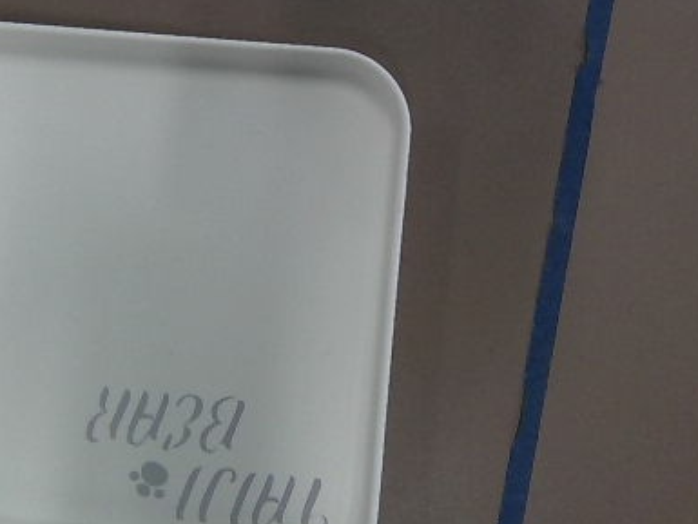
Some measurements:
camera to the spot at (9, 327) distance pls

Around 354 mm.

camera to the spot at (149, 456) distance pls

Around 358 mm.

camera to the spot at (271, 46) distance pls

Around 344 mm.

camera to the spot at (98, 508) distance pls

Around 359 mm.

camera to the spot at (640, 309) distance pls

Around 362 mm.

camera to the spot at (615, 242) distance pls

Around 360 mm.

